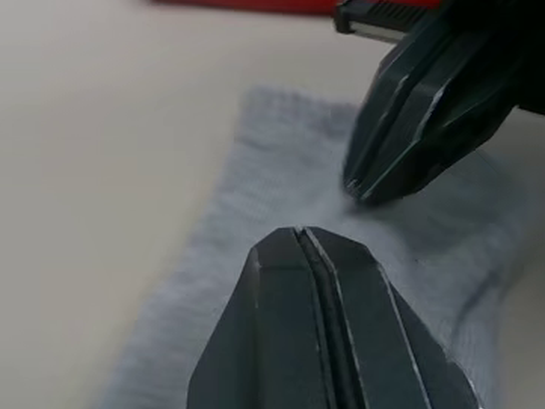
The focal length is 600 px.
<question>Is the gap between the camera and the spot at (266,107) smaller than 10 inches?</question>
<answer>Yes</answer>
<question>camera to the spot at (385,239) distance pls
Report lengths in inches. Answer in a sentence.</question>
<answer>From the viewpoint of this photo, the spot at (385,239) is 6.1 inches away.</answer>
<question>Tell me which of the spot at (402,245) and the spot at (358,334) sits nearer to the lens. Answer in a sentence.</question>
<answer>Depth-wise, of the spot at (402,245) and the spot at (358,334), the nearer is the spot at (358,334).</answer>
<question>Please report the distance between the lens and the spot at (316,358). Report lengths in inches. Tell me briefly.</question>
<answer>The depth of the spot at (316,358) is 2.5 inches.</answer>
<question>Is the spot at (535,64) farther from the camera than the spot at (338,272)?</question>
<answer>Yes</answer>
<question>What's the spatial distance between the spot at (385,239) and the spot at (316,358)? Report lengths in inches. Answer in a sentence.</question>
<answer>A string stretched from the spot at (385,239) to the spot at (316,358) would measure 3.7 inches.</answer>
